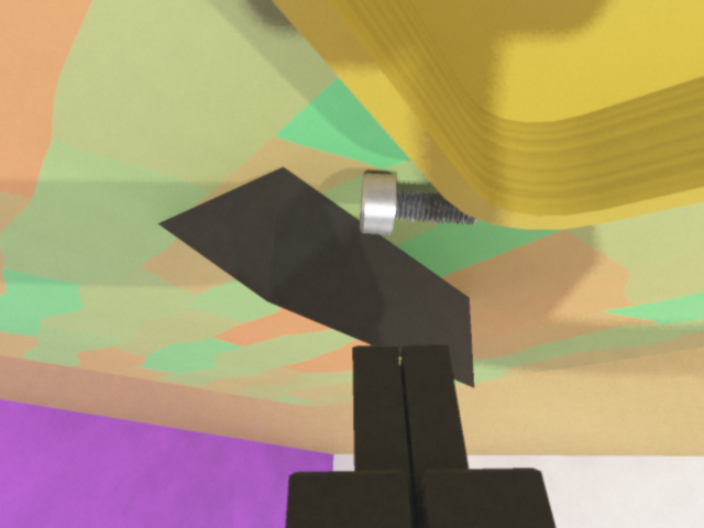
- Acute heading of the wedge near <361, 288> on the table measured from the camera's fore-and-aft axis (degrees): 38
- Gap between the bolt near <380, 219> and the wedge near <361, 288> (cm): 1
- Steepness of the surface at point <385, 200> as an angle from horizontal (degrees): 66
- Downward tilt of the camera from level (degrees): 24
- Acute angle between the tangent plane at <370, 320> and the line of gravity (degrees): 0
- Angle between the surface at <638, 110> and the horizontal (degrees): 90
